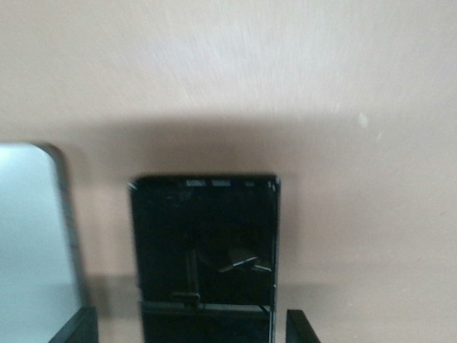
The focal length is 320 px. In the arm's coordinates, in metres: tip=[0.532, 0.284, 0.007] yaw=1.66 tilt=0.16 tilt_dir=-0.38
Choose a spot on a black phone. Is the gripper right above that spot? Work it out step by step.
Black phone: at (204, 273)
Going straight down, the gripper lands at: (195, 316)
Offset right in the picture ≈ 0.005 m
Offset up in the picture ≈ 0.028 m
Picture right, in the arm's axes = (cos(yaw), sin(yaw)) = (cos(1.66), sin(1.66)) = (-0.089, 0.996)
Picture up, in the arm's axes = (-sin(yaw), cos(yaw)) = (-0.996, -0.089)
Move = offset right * picture right + offset up * picture up = 0.005 * (-0.089, 0.996) + 0.028 * (-0.996, -0.089) = (-0.028, 0.002) m
Goal = tip + move = (0.532, 0.284) + (-0.028, 0.002) = (0.504, 0.286) m
Distance to move = sqrt((-0.028)^2 + 0.002^2) = 0.028 m
Lined up (within 0.02 m)? 0.028 >= 0.02, so no
